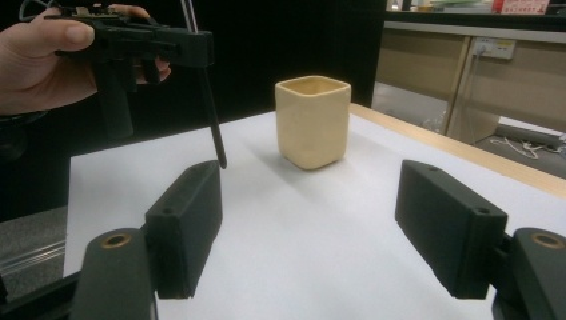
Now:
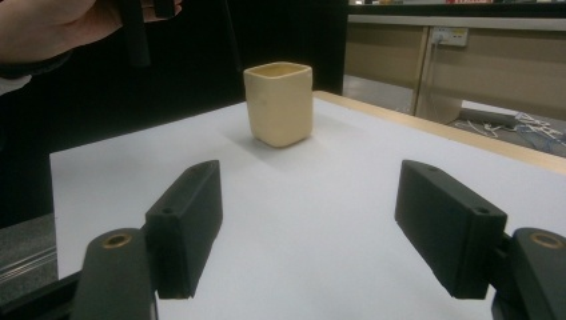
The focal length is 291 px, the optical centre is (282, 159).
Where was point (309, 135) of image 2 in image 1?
[341, 157]
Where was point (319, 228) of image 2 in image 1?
[351, 278]
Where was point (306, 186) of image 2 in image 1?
[336, 220]
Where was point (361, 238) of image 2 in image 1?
[400, 297]
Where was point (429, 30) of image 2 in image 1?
[470, 40]
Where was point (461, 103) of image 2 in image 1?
[498, 119]
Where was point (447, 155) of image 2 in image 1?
[501, 195]
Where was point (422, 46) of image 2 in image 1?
[461, 56]
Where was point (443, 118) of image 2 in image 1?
[478, 134]
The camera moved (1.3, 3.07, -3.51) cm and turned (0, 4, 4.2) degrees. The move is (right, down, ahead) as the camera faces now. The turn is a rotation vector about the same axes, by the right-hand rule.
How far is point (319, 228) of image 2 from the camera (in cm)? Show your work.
In image 1: (351, 278)
Lens distortion: small
Corrected for the turn = (351, 278) rotated by (0, -4, -4.2) degrees = (338, 272)
Parallax in y = 272 - 228 = 44 px
Pixels from centre = 272 - 159 = 113 px
Depth = (focal length · move down - pixels from centre · move ahead) / parallax = (291 · 3.07 - 113 · (-3.51)) / 44 = (893.37 - (-396.63)) / 44 = 1290 / 44 = 29.3 cm
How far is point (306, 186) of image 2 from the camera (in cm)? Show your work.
In image 1: (336, 220)
Lens distortion: small
Corrected for the turn = (336, 220) rotated by (0, -4, -4.2) degrees = (319, 216)
Parallax in y = 216 - 186 = 30 px
Pixels from centre = 216 - 159 = 57 px
Depth = (focal length · move down - pixels from centre · move ahead) / parallax = (291 · 3.07 - 57 · (-3.51)) / 30 = (893.37 - (-200.07)) / 30 = 1093.44 / 30 = 36.4 cm
